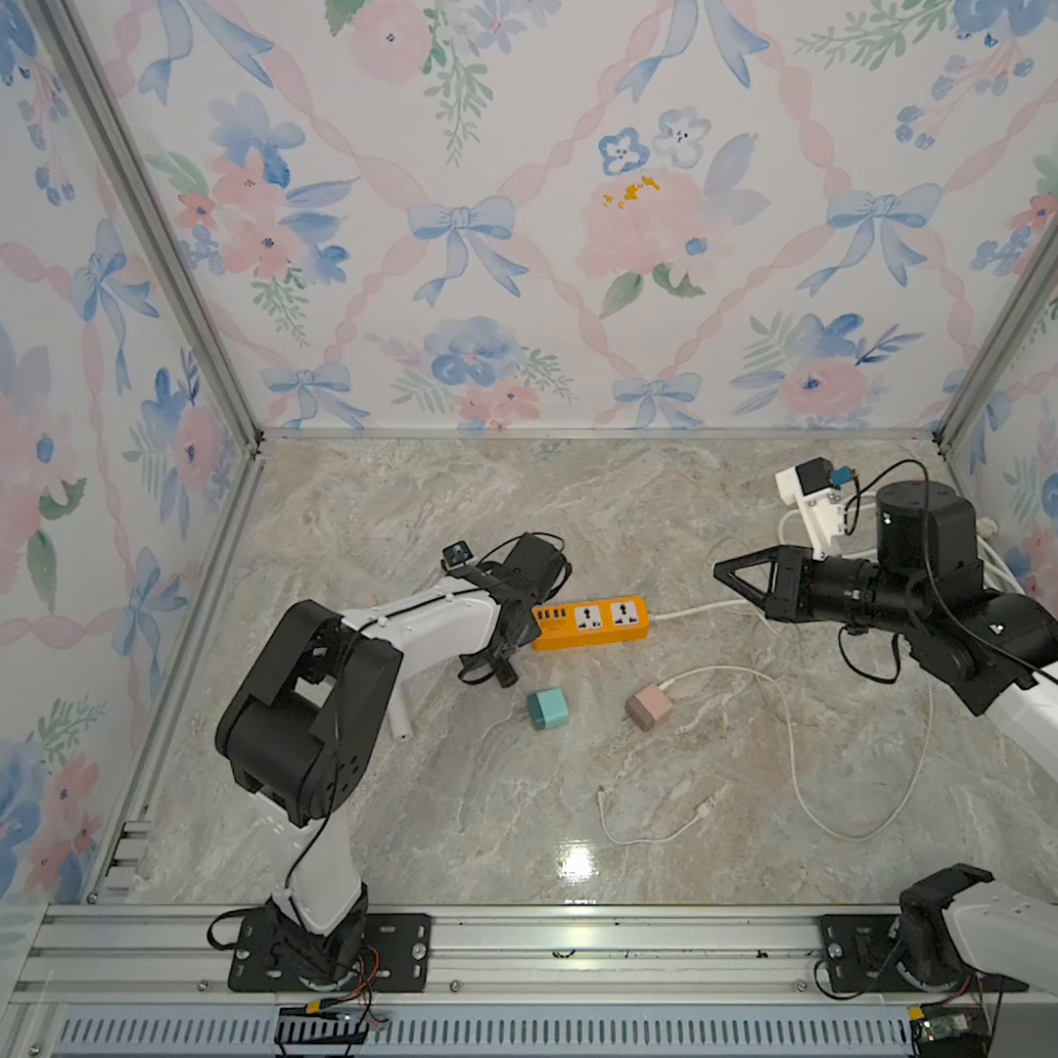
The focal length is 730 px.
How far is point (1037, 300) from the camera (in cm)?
102.8
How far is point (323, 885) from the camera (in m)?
0.600
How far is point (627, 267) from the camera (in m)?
1.033
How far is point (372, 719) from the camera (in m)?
0.489
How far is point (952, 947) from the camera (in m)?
0.642
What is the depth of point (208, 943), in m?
0.744
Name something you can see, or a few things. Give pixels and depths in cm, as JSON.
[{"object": "pink charger adapter", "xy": [645, 709], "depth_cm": 90.3}, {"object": "teal charger adapter", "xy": [548, 708], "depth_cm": 90.6}, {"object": "aluminium base rail", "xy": [200, 982], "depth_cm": 73.6}]
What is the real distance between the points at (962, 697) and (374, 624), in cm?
43.8
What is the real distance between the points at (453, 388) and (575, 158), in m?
0.418
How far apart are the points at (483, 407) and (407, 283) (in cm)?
25.5
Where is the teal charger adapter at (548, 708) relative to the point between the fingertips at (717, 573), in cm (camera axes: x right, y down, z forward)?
-16.9, 18.4, 18.6
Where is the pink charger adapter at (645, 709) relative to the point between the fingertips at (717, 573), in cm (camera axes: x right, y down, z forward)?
-4.9, 18.4, 18.3
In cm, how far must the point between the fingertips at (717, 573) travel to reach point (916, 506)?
21.2
